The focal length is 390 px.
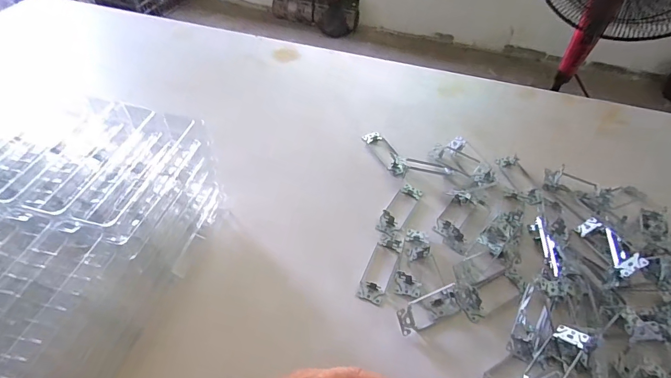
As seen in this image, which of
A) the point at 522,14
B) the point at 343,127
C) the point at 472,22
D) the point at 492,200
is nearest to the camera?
the point at 492,200

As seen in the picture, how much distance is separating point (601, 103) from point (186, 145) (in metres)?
0.872

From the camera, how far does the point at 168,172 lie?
0.447 metres

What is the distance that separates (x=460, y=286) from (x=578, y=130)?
479 mm

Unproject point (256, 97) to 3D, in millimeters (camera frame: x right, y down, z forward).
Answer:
(-161, -187, 792)

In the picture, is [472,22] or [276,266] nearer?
[276,266]

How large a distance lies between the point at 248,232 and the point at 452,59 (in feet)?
6.651

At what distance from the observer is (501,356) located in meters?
0.465

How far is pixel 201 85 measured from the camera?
79.2 centimetres

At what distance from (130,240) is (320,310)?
239 mm

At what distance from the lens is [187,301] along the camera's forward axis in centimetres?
47.1

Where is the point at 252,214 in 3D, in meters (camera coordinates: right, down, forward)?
(-0.127, 0.039, 0.592)

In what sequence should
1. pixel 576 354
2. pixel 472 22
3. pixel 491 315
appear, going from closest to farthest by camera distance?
1. pixel 576 354
2. pixel 491 315
3. pixel 472 22

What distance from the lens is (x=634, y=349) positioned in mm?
457

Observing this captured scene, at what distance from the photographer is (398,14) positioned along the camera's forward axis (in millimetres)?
2670

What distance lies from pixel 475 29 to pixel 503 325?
95.46 inches

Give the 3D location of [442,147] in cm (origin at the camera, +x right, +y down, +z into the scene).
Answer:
(19.3, -7.4, 68.8)

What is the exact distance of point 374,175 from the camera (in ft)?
2.133

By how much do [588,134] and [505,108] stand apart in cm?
17.0

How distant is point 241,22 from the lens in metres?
2.661

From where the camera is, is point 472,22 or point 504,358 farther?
point 472,22

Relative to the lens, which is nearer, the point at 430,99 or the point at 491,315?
the point at 491,315

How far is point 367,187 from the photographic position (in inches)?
24.98
